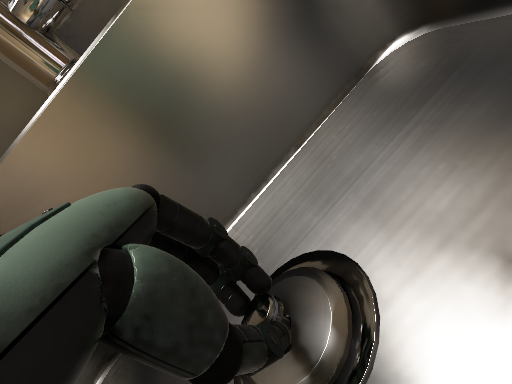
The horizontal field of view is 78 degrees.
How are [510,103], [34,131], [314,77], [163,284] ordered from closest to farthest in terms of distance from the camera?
[163,284] → [510,103] → [34,131] → [314,77]

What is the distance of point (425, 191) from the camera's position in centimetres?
15.3

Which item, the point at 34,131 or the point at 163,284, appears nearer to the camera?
the point at 163,284

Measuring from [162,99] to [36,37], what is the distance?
0.351ft

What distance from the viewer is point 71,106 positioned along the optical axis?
237 mm

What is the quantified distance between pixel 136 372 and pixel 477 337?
0.805 ft

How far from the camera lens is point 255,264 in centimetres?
15.1

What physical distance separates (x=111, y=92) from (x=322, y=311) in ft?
0.698

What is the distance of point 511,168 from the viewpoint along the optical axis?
0.422ft

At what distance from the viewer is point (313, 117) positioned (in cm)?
28.0

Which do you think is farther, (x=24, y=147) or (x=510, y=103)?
(x=24, y=147)

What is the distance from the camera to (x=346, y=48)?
27.0 cm

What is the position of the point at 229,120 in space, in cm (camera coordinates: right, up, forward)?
(-2.2, 6.0, 26.5)

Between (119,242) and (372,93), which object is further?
(372,93)

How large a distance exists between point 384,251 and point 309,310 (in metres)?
0.045

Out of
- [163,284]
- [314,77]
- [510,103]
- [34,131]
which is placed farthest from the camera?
[314,77]

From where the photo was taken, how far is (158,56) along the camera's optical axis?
24.0 centimetres

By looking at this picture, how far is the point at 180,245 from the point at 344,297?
0.078 meters

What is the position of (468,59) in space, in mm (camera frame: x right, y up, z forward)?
(126, 78, 188)

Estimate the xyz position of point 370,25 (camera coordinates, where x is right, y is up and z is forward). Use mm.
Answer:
(94, 137, 262)

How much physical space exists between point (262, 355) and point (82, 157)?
214mm

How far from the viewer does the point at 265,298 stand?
0.147m

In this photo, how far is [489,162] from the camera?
13.8 cm
